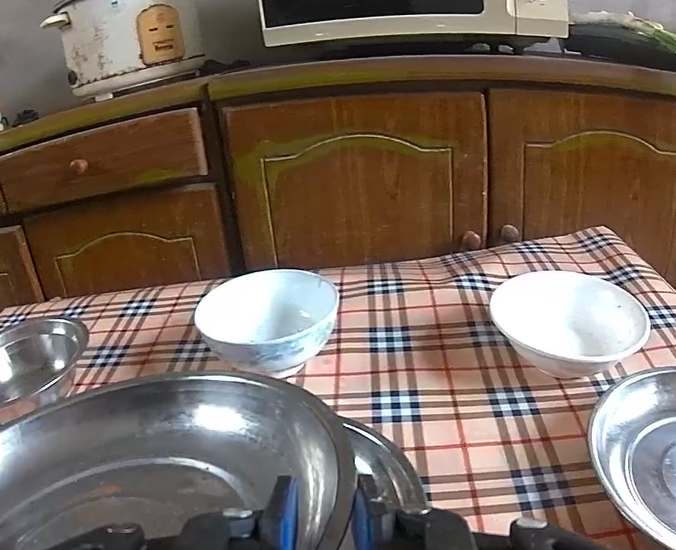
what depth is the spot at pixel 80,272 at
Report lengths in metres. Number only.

0.858

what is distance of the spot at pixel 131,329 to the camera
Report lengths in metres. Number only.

0.589

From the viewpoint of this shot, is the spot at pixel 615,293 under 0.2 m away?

no

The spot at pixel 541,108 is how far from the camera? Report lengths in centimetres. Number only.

69.7

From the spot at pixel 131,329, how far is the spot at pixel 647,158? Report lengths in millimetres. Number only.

763

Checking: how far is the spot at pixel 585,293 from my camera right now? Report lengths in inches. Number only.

19.7

